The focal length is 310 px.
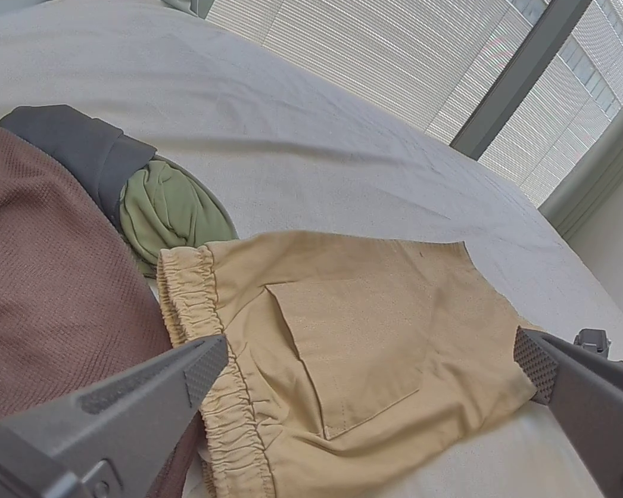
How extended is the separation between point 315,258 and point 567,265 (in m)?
0.988

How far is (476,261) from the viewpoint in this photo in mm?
520

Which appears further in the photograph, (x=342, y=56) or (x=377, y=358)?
(x=342, y=56)

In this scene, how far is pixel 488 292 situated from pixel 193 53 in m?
0.753

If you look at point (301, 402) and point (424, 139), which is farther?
point (424, 139)

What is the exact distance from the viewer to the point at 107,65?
1.260ft

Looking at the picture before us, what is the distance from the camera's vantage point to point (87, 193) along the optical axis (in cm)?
20.6

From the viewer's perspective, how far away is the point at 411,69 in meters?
1.115

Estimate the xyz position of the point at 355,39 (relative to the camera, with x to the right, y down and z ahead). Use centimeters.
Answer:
(15.1, -81.0, 101.5)

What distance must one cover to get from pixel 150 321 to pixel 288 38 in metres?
1.161

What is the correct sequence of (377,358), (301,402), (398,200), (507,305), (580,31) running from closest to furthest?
1. (301,402)
2. (377,358)
3. (507,305)
4. (398,200)
5. (580,31)

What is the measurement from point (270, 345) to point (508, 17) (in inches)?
61.54

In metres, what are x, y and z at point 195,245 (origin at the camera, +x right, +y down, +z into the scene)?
(-0.094, -0.001, 0.250)

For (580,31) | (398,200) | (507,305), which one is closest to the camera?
(507,305)

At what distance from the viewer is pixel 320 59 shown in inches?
42.05

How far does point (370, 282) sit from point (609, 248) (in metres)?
2.070

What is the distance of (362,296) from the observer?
0.298 m

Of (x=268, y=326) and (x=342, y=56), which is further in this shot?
(x=342, y=56)

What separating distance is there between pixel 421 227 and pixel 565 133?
1.569m

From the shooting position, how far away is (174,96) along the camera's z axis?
42.2cm

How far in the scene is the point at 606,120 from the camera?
1.221 meters

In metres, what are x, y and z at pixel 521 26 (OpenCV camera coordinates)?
(0.947, -0.991, 0.957)

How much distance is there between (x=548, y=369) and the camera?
70 millimetres
